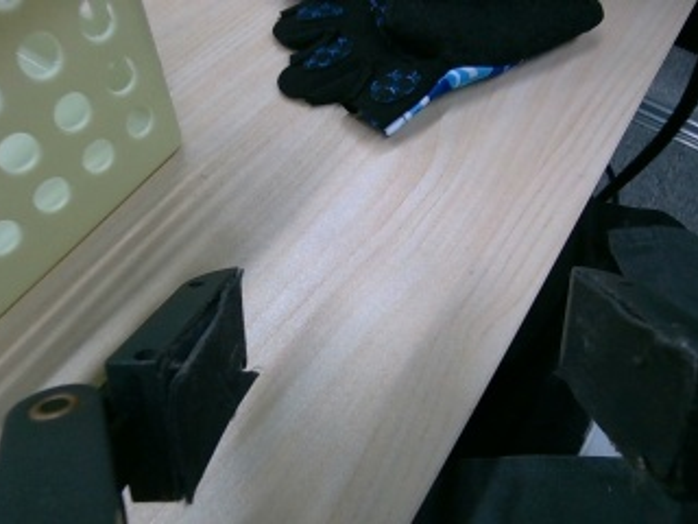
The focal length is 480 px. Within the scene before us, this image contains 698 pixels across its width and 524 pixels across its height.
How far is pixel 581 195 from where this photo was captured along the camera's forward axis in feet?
0.512

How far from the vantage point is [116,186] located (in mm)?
138

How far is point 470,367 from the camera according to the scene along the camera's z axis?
0.126 metres

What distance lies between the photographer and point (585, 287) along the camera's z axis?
0.084 m

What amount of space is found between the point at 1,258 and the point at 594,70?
0.210m

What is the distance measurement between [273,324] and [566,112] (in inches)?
5.25

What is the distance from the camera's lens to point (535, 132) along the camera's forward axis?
0.555 ft

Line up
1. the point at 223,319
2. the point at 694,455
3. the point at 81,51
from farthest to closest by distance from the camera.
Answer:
the point at 81,51
the point at 223,319
the point at 694,455

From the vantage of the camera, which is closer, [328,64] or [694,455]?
[694,455]

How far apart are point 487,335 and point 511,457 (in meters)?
0.087

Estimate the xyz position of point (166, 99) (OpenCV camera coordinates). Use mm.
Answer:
(-52, -46, 137)

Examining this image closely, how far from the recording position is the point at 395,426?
4.64 inches

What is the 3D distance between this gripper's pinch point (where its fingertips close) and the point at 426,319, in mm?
22

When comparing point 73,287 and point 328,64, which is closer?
point 73,287

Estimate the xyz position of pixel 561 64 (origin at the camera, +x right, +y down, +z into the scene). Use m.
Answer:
(0.086, -0.080, 0.188)

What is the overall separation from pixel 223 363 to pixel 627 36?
8.52 inches

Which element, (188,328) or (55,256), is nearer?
(188,328)

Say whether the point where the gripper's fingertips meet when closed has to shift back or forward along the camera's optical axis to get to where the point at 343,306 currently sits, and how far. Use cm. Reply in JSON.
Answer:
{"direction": "forward", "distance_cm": 2.0}

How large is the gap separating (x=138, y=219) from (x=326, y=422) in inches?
3.21

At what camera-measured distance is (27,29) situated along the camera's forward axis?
3.64 inches

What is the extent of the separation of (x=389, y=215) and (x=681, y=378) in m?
0.098

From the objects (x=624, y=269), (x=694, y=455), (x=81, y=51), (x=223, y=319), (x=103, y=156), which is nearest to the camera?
(x=694, y=455)

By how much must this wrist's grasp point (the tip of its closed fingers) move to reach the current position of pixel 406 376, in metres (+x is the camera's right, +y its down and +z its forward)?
(0.001, 0.023, 0.011)

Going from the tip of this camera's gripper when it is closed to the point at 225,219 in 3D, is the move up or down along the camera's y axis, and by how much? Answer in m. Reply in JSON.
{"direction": "up", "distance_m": 0.020}

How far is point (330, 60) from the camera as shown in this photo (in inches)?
6.77

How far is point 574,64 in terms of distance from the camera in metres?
0.188

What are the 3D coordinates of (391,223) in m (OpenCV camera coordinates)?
(0.013, -0.012, 0.147)
